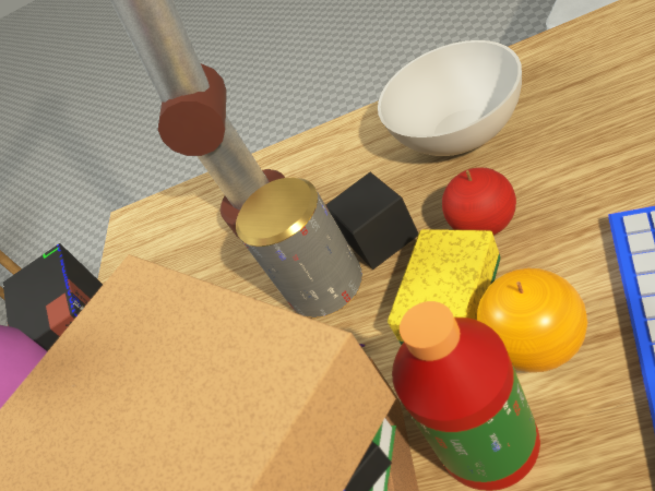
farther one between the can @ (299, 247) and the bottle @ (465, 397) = the can
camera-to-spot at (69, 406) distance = 13.2 inches
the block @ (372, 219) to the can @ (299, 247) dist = 3.1 inches
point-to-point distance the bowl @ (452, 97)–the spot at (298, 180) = 9.3 inches
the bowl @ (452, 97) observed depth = 27.6 inches
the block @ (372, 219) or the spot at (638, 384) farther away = the block @ (372, 219)
